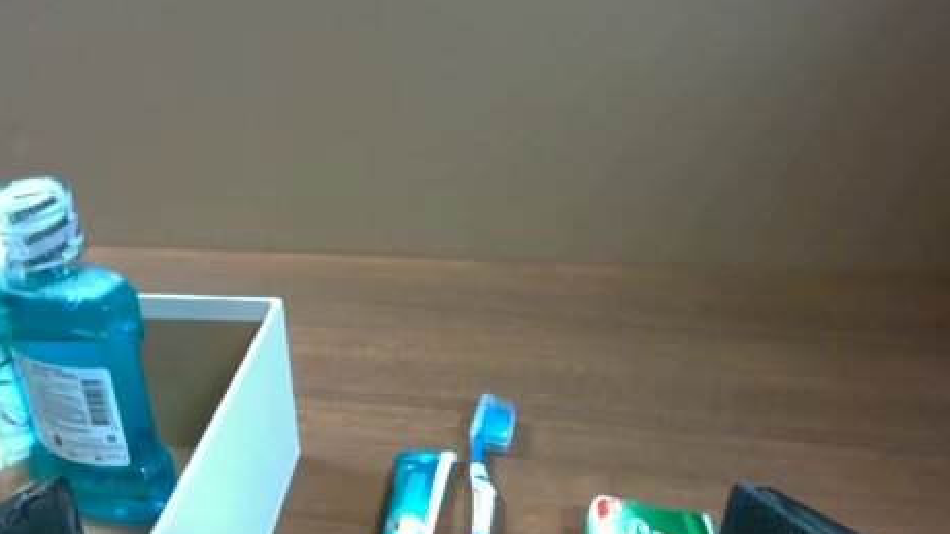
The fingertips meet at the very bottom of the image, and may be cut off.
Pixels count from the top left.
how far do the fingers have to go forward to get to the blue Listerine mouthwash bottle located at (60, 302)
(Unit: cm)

17.7 cm.

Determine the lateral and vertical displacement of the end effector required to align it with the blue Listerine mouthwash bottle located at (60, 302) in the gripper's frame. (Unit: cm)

Shift 15.3 cm left and 5.9 cm down.

